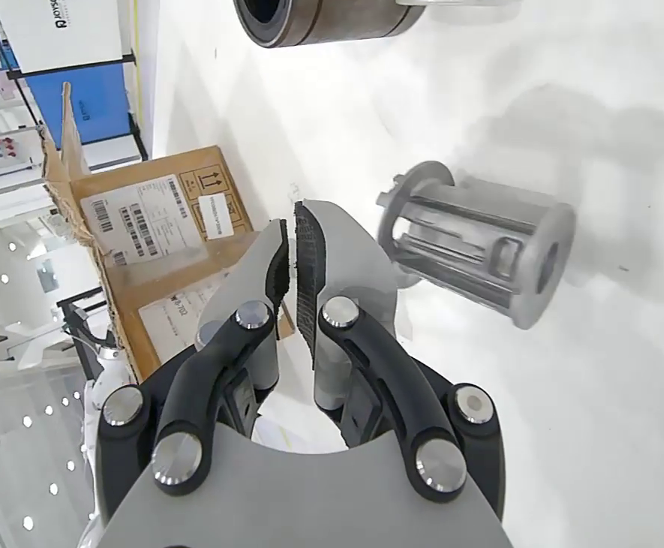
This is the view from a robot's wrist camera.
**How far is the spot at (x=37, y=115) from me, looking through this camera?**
About 341.8 cm

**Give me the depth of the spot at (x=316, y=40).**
About 12.6 cm

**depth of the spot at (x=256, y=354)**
About 8.9 cm

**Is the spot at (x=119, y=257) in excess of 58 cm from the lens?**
No

